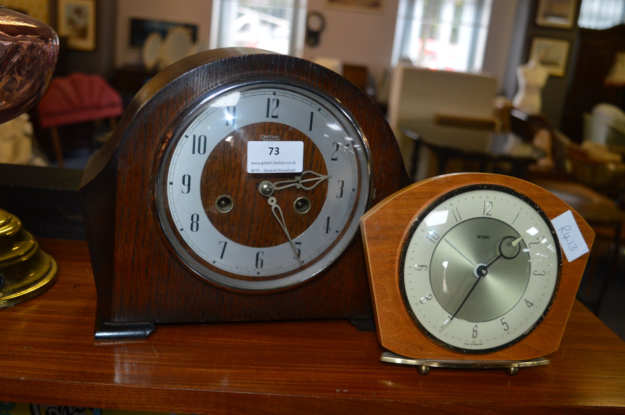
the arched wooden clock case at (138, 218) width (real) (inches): 10
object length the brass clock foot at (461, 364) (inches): 5
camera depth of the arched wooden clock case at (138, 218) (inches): 24
